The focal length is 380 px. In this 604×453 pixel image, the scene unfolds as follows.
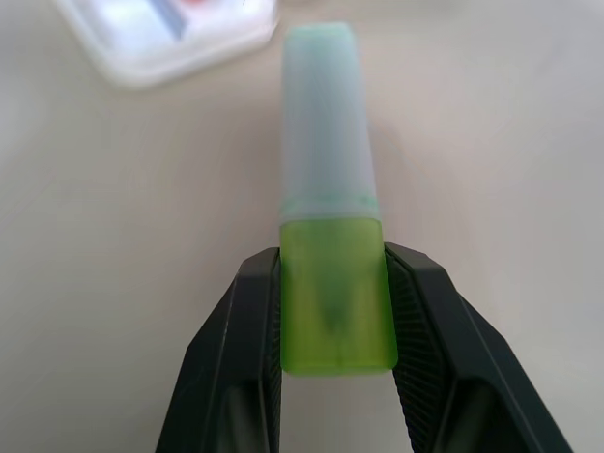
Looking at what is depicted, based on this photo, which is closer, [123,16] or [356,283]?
[356,283]

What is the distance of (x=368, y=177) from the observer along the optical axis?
0.097 metres

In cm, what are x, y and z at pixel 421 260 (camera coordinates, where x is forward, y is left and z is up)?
(8.1, -2.5, -0.7)

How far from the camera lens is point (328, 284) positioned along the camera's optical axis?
0.273 ft

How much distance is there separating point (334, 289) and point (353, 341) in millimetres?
11

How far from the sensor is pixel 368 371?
78 millimetres

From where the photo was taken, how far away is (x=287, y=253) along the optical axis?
8.8 centimetres

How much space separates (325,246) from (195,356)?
37 millimetres

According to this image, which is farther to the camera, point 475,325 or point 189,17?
point 189,17

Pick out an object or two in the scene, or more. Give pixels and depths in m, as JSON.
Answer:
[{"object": "green marker", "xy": [329, 179], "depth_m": 0.092}]

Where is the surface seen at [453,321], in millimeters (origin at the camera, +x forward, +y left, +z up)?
(63, -25, -16)

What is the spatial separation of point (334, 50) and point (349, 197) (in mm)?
48

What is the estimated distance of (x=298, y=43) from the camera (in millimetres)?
112

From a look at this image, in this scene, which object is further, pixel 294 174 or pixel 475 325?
pixel 294 174

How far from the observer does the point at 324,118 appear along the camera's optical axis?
100 millimetres

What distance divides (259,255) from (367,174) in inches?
1.36

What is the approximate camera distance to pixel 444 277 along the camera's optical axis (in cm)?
7.2

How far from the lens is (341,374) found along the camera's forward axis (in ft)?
0.258
